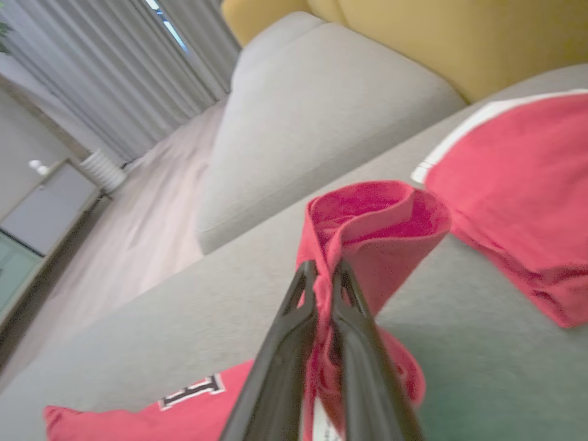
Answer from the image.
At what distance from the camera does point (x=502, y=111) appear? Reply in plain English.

The estimated depth of point (x=502, y=111) from the camera is 21.4 cm.

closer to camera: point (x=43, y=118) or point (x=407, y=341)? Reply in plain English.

The nearer to the camera, of point (x=43, y=118) and point (x=407, y=341), is point (x=407, y=341).

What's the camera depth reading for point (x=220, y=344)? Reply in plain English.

Along the camera's viewing axis, point (x=220, y=344) is 26.4 cm out.

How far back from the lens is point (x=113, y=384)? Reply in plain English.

From where the picture was taken, point (x=113, y=384) is about 31.7 cm away.

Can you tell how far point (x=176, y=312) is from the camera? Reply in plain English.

The distance from the camera to point (x=176, y=312) is 35.1 cm.

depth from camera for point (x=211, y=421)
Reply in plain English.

From the viewpoint of this photo, point (x=211, y=421) is 19.8 cm away.

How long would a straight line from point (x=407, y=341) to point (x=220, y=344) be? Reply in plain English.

The estimated distance from point (x=220, y=344) to point (x=407, y=341) is 16.4 cm.

